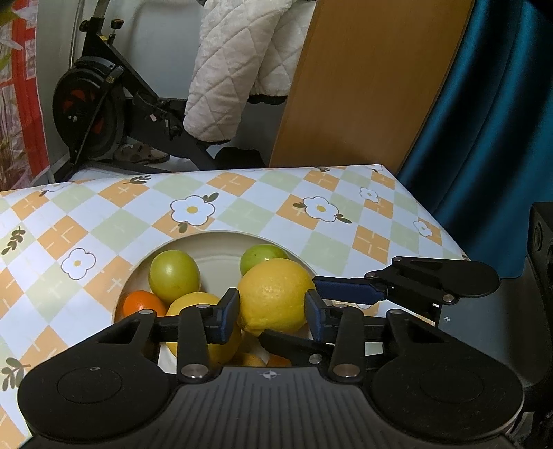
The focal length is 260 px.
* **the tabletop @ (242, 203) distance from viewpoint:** 35cm
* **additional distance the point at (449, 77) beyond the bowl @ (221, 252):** 12cm
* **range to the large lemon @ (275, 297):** 15cm
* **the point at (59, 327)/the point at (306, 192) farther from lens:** the point at (306, 192)
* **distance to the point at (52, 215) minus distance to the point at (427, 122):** -23cm
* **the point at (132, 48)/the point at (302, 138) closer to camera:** the point at (302, 138)
